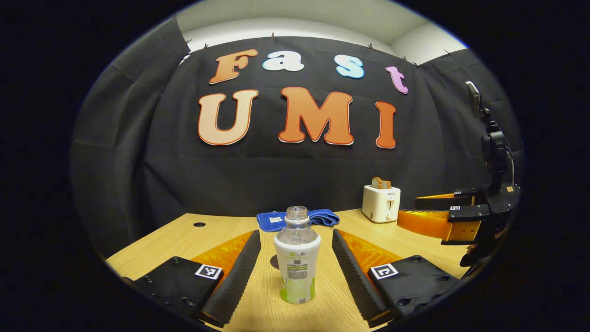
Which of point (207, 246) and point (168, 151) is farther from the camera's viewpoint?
point (168, 151)

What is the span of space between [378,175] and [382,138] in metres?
0.225

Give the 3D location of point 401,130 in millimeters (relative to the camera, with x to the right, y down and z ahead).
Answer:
(633, -241, 718)

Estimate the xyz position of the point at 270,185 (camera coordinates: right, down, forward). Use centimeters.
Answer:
(-10.4, 9.5, 65.0)

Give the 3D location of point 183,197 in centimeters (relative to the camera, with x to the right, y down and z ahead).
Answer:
(-54.8, 17.5, 59.0)

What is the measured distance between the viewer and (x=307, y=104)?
0.648m

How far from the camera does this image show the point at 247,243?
117 millimetres

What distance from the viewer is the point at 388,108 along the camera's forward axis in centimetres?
71.3

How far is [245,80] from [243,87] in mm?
64

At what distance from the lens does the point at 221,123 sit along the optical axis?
61.4 cm

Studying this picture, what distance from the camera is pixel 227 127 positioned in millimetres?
615

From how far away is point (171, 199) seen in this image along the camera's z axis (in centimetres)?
57.3

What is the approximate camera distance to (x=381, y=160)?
71.7 cm

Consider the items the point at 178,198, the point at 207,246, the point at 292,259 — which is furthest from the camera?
the point at 178,198

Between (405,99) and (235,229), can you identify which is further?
(405,99)

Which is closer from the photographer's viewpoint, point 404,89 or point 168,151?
point 168,151

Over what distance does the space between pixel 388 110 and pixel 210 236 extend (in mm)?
1098

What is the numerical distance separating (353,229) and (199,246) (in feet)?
1.747

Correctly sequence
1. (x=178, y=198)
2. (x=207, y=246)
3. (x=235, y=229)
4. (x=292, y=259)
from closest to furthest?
(x=292, y=259) → (x=207, y=246) → (x=235, y=229) → (x=178, y=198)

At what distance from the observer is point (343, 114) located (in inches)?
26.43

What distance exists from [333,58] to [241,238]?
108.3 cm

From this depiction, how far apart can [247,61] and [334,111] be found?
63.2 centimetres

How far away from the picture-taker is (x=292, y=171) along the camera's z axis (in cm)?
65.7
